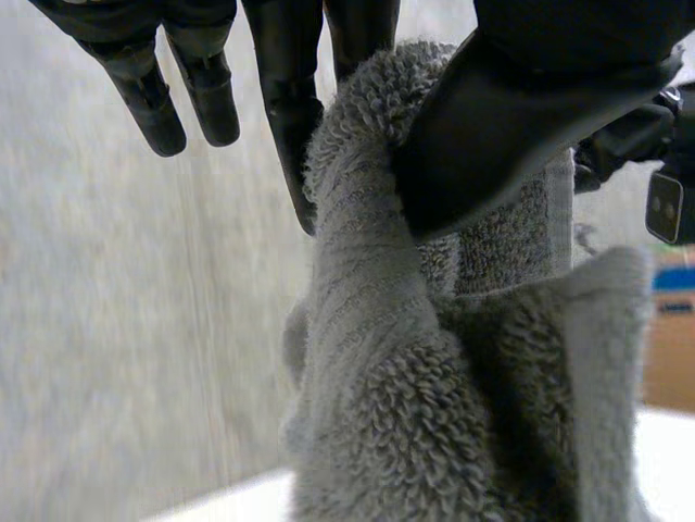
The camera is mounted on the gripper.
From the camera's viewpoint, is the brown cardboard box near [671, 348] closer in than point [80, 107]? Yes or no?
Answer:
no
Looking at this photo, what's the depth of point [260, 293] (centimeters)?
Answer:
Point [260, 293] sits about 73.8 cm away.
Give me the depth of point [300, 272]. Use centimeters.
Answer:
Somewhere near 78.3 cm.
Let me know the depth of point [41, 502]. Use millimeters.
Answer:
It's roughly 552 mm from the lens.
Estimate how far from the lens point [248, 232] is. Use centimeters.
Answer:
Depth: 73.9 cm.
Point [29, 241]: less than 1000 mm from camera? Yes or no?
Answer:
yes
